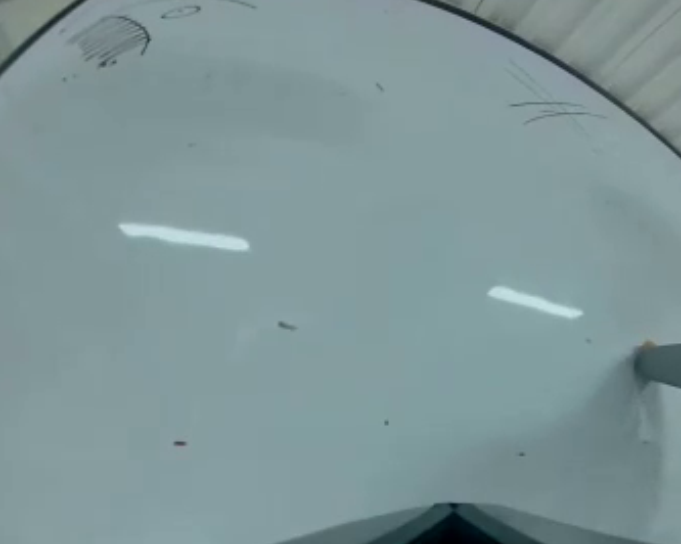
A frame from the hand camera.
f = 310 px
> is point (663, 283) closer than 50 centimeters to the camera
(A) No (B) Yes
(B)
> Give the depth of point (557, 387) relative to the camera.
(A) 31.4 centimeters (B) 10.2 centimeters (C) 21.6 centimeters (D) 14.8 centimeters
(D)
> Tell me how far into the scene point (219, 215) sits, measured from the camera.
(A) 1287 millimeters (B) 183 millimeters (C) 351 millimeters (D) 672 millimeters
(B)
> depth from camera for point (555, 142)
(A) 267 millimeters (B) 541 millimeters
(A)
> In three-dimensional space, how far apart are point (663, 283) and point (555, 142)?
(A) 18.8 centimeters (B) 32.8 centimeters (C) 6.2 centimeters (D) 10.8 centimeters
(A)
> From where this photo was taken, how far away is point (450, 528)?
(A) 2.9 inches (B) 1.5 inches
(A)
